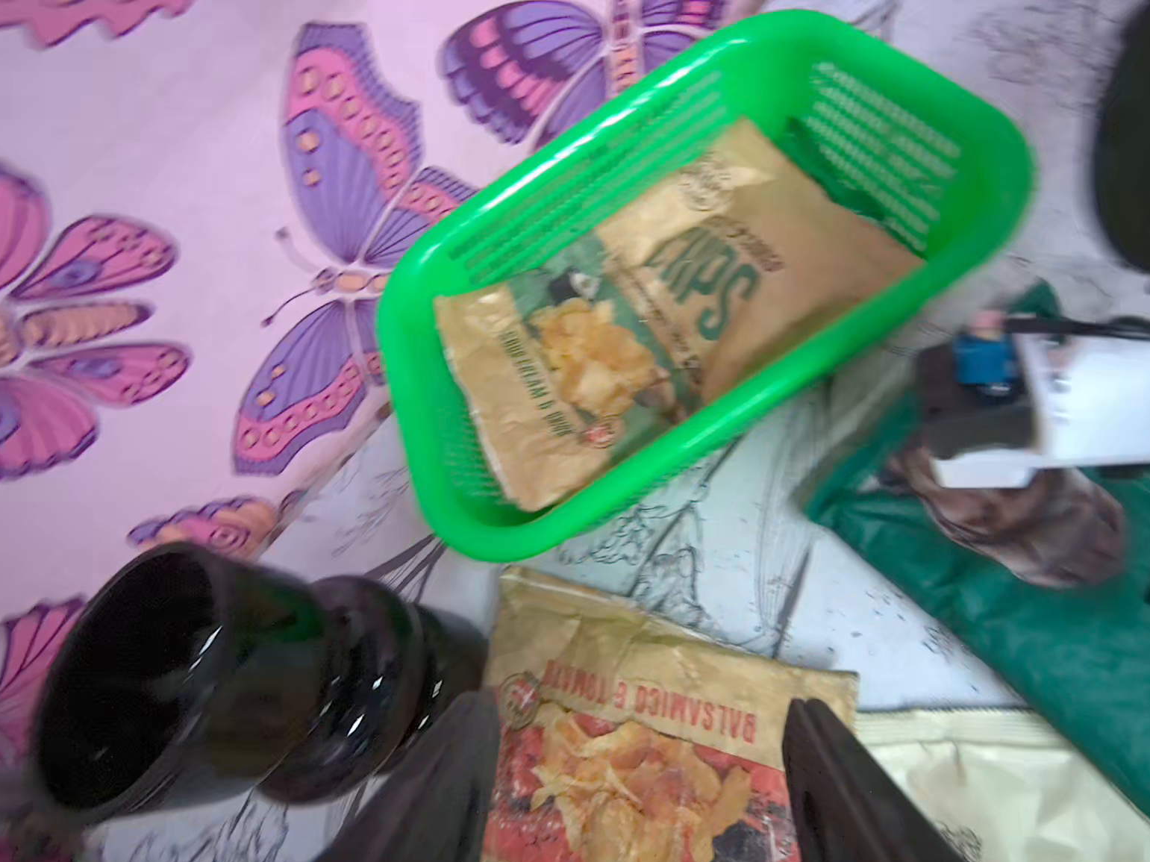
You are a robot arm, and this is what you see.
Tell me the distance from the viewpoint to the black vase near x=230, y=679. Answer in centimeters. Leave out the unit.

17.9

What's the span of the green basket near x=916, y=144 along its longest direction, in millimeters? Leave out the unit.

359

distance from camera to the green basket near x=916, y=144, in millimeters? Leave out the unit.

292

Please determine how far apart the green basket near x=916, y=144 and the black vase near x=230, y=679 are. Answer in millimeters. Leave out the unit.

406

